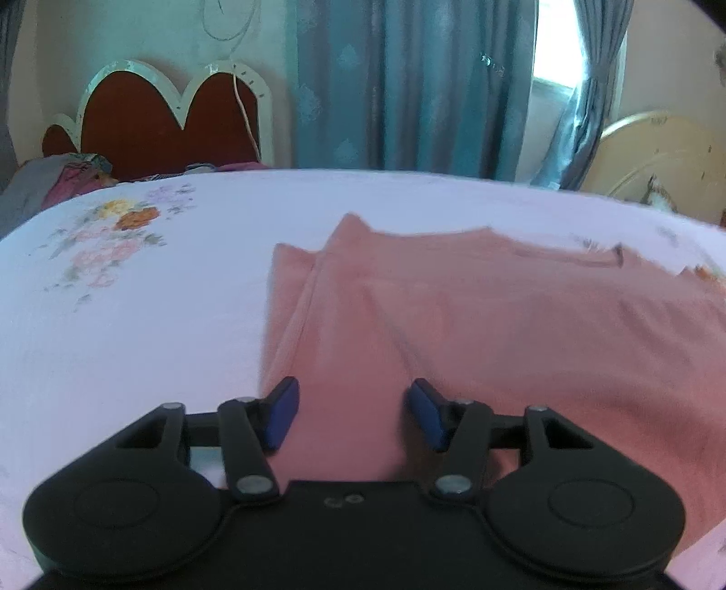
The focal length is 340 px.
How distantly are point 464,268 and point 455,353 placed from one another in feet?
0.281

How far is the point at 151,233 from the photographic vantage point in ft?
0.984

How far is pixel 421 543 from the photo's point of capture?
46 millimetres

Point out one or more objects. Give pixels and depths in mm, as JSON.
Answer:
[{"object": "flowered bedsheet", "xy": [136, 318], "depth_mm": 211}, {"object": "pink shirt", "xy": [477, 318], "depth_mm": 199}, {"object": "scalloped red headboard", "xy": [168, 118], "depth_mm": 1073}]

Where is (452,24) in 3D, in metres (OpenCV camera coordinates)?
(0.326, -0.956, 0.803)

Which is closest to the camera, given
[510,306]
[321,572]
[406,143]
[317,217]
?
[321,572]

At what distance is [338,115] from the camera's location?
1.053 meters

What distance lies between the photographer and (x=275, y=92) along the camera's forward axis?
1.078m

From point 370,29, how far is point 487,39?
1.314 feet

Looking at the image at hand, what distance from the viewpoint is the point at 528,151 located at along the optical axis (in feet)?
3.681

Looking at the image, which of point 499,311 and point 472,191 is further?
point 472,191

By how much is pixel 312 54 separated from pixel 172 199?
91.1 centimetres

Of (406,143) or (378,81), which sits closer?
(378,81)

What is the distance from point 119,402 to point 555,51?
5.061 feet

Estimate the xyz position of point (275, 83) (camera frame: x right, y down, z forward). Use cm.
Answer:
(-30.3, -85.3, 105.4)

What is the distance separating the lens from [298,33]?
860 millimetres

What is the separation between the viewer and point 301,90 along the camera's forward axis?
39.56 inches

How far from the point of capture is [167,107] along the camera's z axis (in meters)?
1.045
